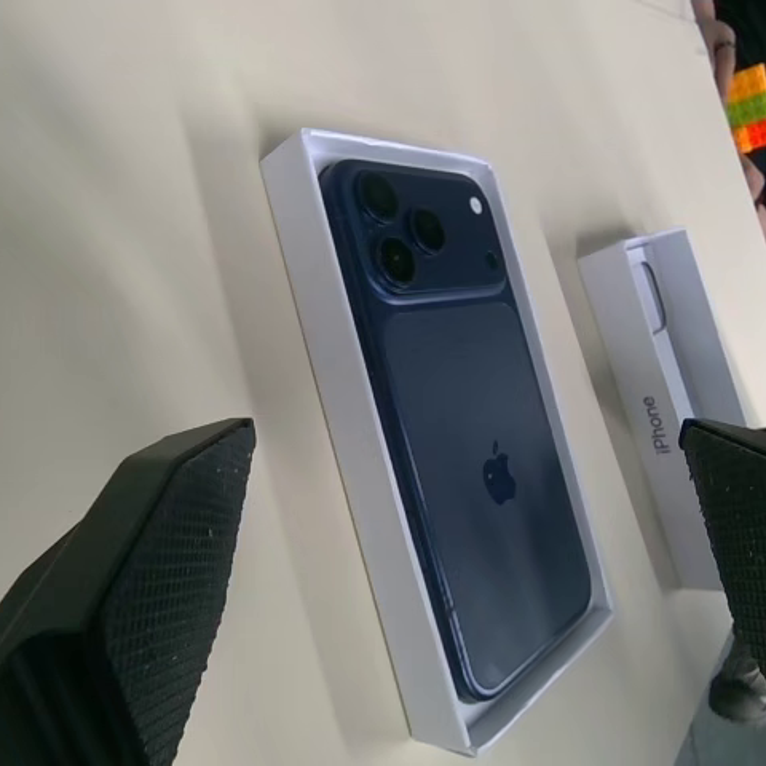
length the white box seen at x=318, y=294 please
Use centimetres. 17.2
